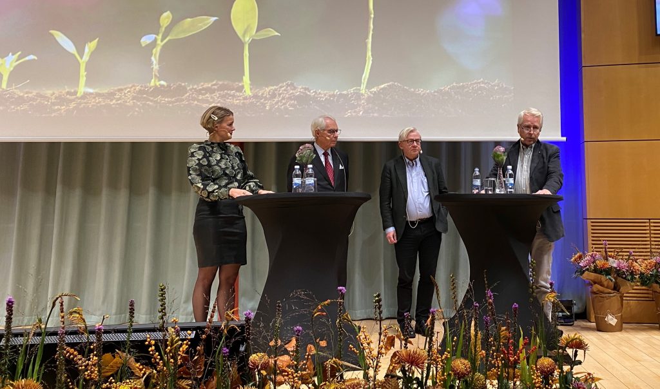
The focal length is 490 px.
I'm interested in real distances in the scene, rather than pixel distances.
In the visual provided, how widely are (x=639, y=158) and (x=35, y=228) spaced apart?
193 inches

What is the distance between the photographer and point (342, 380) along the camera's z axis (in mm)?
1120

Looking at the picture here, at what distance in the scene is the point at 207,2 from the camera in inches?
148

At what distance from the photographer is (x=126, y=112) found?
12.1 feet

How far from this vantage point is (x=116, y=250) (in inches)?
163

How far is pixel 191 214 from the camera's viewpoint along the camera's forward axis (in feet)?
13.7

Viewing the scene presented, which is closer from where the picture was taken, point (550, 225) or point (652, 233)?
point (550, 225)

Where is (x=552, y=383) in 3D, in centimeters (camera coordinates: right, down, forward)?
(45, 39, 100)

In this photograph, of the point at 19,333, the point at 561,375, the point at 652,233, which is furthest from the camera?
the point at 652,233

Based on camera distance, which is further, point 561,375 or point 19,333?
point 19,333

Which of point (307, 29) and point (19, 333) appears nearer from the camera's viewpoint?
point (19, 333)

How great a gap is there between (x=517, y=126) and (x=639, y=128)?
1.11 meters

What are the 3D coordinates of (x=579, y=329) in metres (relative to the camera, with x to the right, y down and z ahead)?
(1.73, 0.94, 3.40)

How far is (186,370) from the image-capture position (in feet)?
4.05

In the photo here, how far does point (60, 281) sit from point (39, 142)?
1.21 m

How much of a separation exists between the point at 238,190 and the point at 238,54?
5.21ft

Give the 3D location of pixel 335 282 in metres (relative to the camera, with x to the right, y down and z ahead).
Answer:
(0.02, 0.39, 2.19)

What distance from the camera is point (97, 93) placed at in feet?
12.2

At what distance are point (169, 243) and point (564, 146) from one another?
3.34 meters

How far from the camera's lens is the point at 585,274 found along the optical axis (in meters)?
3.41

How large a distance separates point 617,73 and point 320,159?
2.40 metres

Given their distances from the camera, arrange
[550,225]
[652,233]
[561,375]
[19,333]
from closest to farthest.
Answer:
1. [561,375]
2. [19,333]
3. [550,225]
4. [652,233]

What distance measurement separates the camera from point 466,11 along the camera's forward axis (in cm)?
361
